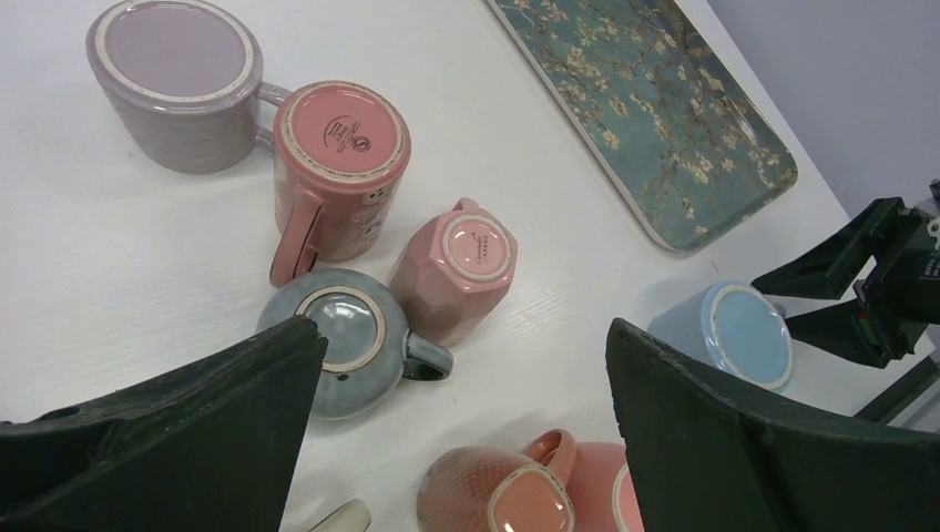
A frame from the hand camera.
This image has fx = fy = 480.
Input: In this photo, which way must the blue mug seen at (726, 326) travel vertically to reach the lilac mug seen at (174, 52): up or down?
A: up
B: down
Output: A
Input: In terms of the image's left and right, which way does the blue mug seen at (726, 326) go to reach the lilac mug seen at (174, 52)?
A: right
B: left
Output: B
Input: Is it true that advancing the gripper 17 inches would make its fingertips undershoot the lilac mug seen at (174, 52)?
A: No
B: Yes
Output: A
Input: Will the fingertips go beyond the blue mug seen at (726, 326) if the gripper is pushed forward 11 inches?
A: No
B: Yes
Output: B
